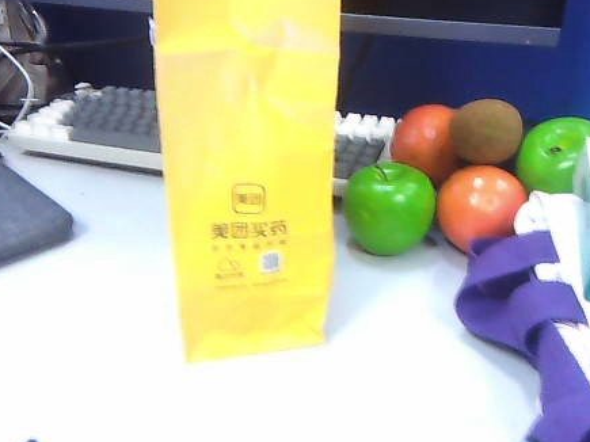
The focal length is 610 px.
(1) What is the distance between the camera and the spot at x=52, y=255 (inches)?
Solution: 21.1 in
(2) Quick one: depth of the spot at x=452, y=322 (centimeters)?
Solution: 45.0 cm
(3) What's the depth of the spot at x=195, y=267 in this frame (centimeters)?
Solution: 37.7 cm
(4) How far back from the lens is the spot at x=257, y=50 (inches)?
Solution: 12.7 in
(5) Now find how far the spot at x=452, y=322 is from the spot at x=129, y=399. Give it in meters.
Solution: 0.227 m
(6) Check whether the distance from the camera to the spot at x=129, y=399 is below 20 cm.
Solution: nope
